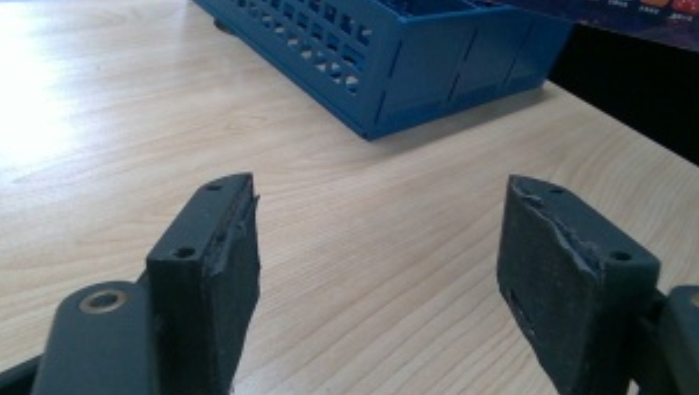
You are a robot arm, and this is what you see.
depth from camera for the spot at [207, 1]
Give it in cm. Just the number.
45.8

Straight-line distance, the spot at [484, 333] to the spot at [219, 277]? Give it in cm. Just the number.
20.2

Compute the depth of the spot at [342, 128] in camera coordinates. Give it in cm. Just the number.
36.7

